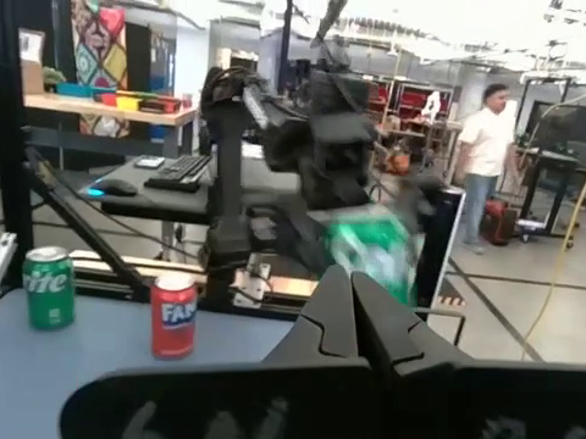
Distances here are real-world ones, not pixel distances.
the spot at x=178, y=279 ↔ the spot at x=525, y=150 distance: 504cm
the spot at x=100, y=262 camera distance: 84cm
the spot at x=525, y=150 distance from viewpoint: 458cm
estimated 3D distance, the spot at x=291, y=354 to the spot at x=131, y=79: 431cm
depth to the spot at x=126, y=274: 74cm
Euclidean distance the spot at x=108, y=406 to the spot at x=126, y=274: 77cm
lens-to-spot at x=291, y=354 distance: 6cm
